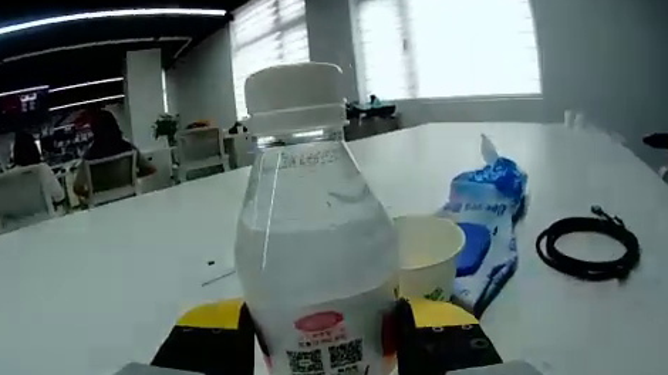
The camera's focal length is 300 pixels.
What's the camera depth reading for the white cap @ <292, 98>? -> around 85 mm
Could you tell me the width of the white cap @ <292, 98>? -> around 19 mm
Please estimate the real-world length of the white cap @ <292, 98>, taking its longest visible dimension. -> around 30 mm
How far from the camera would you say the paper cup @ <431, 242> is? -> around 189 mm
